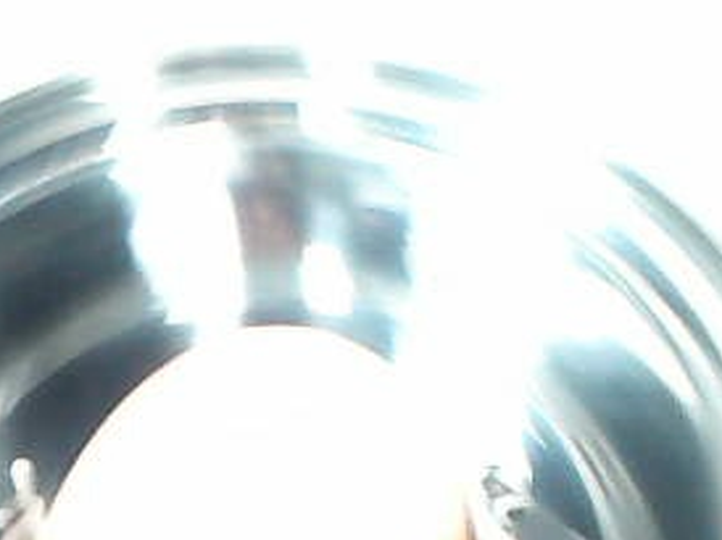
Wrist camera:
Camera-to-surface at column 293, row 341 range? Give it in m. Number only. -> 0.128
How far is the surface at column 249, row 525 from me, looking through this camera? Give it in m. Number only. -> 0.106
Quick check: how far is the surface at column 689, row 298 from the surface at column 470, row 317? Give it in m. Number only. -> 0.052
Quick one: depth of the surface at column 64, row 349? Give it in m. Number only. -> 0.310
what is distance of the surface at column 689, row 298 to the camera
Give it in m. Number only. -> 0.294
